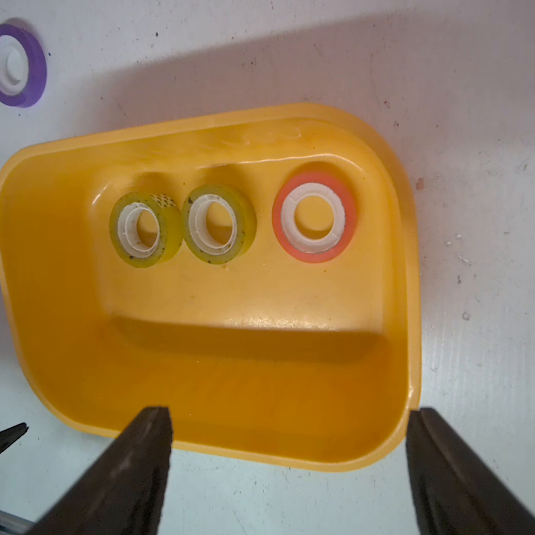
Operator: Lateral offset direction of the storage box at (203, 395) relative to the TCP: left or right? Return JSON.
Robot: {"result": "left"}
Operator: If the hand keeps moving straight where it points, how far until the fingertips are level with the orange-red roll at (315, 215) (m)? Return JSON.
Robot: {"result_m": 0.136}
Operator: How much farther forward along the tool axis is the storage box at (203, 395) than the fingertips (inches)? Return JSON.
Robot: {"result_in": 3.7}
